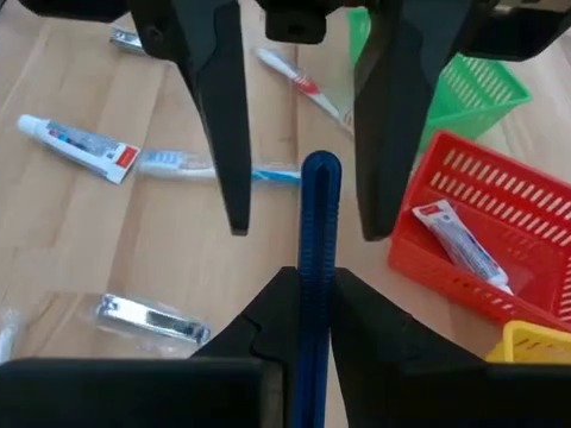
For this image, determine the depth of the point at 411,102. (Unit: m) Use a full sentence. The distance from the camera to the point at 411,102 is 0.096 m.
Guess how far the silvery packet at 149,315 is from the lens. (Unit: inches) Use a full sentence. From the lens, the silvery packet at 149,315 is about 10.2 in away.
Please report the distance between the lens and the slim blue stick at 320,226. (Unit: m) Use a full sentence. The slim blue stick at 320,226 has a depth from the camera of 0.099 m.
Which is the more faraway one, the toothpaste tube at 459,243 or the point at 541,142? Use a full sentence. Depth comparison of the toothpaste tube at 459,243 and the point at 541,142: the farther is the point at 541,142.
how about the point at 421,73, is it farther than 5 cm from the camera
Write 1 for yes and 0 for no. 1
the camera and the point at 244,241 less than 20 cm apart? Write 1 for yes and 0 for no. 0
